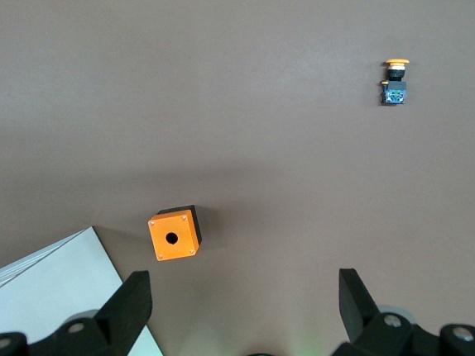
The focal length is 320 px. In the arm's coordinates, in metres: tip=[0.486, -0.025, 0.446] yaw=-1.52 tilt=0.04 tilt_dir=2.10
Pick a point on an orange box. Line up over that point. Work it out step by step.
Orange box: at (175, 228)
Spot straight below the gripper: (266, 158)
Gap right in the picture ≈ -0.162 m
Gap up in the picture ≈ -0.117 m
Picture right, in the arm's axes = (cos(yaw), sin(yaw)) = (cos(-1.52), sin(-1.52)) = (0.051, -0.999)
Picture up, in the arm's axes = (-sin(yaw), cos(yaw)) = (0.999, 0.051)
Move = gap right × picture right + gap up × picture up = -0.162 × (0.051, -0.999) + (-0.117) × (0.999, 0.051) = (-0.125, 0.156) m
Target = tip + move = (0.486, -0.025) + (-0.125, 0.156) = (0.361, 0.131) m
Distance to move = √((-0.125)² + 0.156²) = 0.200 m
Already lined up (within 0.02 m)? 0.200 ≥ 0.02, so no
